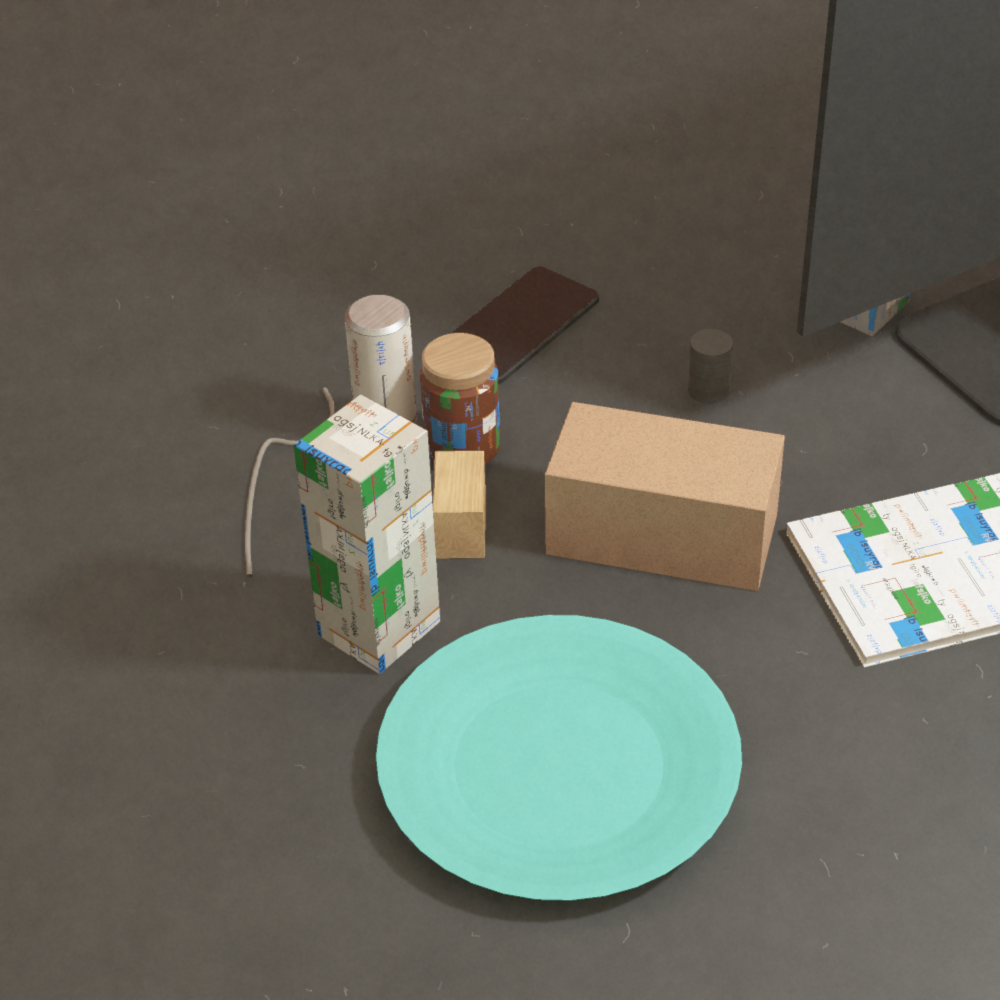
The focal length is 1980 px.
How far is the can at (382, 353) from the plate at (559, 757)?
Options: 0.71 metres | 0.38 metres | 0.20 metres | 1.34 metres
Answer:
0.38 metres
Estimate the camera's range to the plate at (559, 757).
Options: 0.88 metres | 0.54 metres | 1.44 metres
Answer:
1.44 metres
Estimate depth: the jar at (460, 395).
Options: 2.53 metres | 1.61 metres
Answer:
1.61 metres
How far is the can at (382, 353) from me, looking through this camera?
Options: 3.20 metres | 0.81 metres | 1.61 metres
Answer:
1.61 metres
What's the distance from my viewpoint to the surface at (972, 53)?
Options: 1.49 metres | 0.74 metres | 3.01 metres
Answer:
1.49 metres
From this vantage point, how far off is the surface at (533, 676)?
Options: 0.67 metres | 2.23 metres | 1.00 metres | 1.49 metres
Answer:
1.49 metres
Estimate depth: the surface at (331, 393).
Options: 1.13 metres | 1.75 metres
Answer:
1.75 metres
